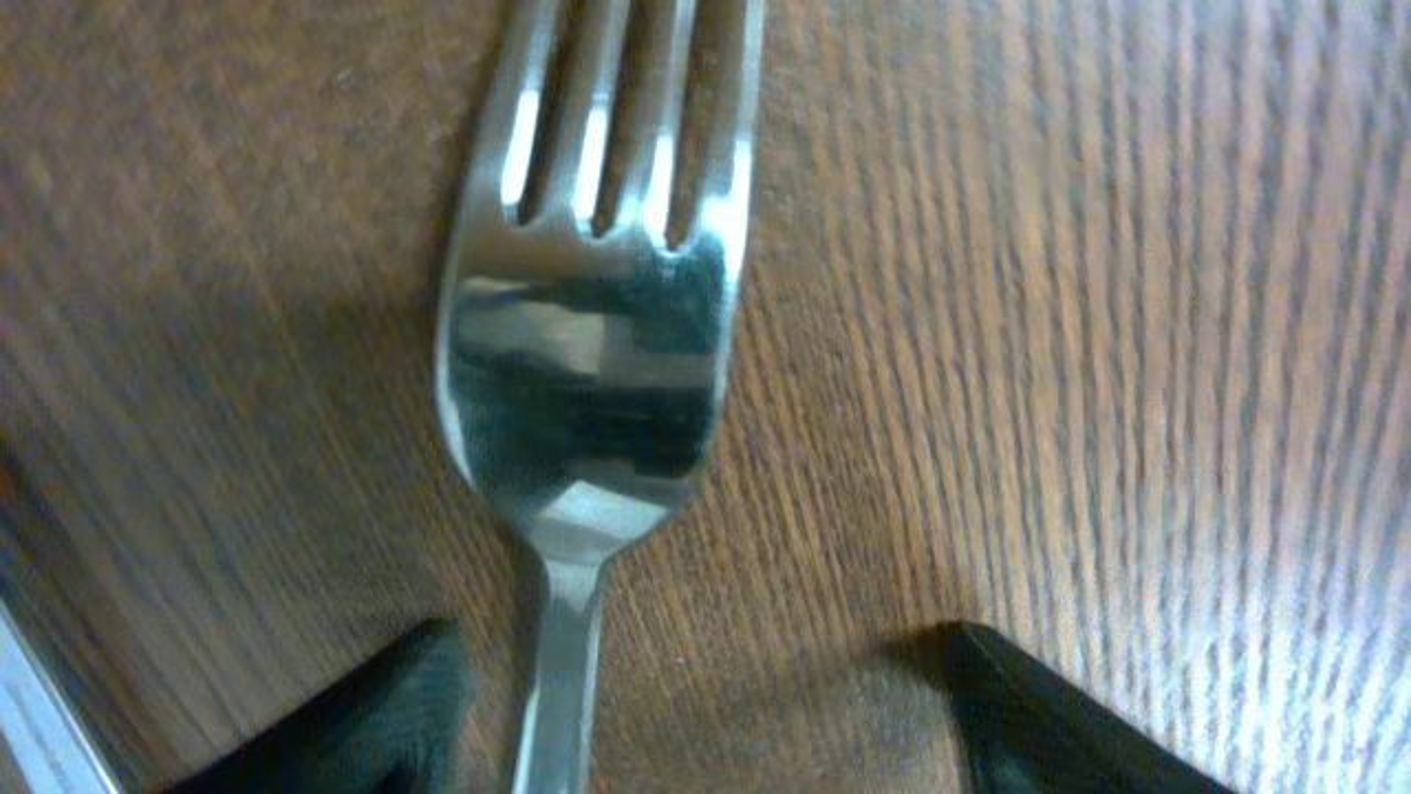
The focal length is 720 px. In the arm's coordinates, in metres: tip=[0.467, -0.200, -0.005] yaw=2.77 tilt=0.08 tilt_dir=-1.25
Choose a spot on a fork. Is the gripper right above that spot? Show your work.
Fork: pixel (585, 316)
Where the gripper would land: (698, 641)
Gap right in the image ~ -0.011 m
Gap up in the image ~ 0.047 m
Image right, in the arm's axes = (cos(yaw), sin(yaw)) = (cos(2.77), sin(2.77)) = (-0.932, 0.363)
Image up, in the arm's axes = (-sin(yaw), cos(yaw)) = (-0.363, -0.932)
Move = gap right * image right + gap up * image up = -0.011 * (-0.932, 0.363) + 0.047 * (-0.363, -0.932) = (-0.007, -0.048) m
Target = tip + move = (0.467, -0.200) + (-0.007, -0.048) = (0.460, -0.248) m
Length of the move = sqrt((-0.007)**2 + (-0.048)**2) = 0.049 m
Lined up (within 0.02 m)? 0.049 >= 0.02, so no
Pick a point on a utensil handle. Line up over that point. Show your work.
Utensil handle: pixel (545, 709)
Where the gripper would land: (698, 641)
Gap right in the image ~ -0.021 m
Gap up in the image ~ -0.012 m
Image right, in the arm's axes = (cos(yaw), sin(yaw)) = (cos(2.77), sin(2.77)) = (-0.932, 0.363)
Image up, in the arm's axes = (-sin(yaw), cos(yaw)) = (-0.363, -0.932)
Move = gap right * image right + gap up * image up = -0.021 * (-0.932, 0.363) + (-0.012) * (-0.363, -0.932) = (0.024, 0.004) m
Target = tip + move = (0.467, -0.200) + (0.024, 0.004) = (0.491, -0.196) m
Length of the move = sqrt(0.024**2 + 0.004**2) = 0.024 m
Lined up before the move (within 0.02 m)? 0.024 >= 0.02, so no
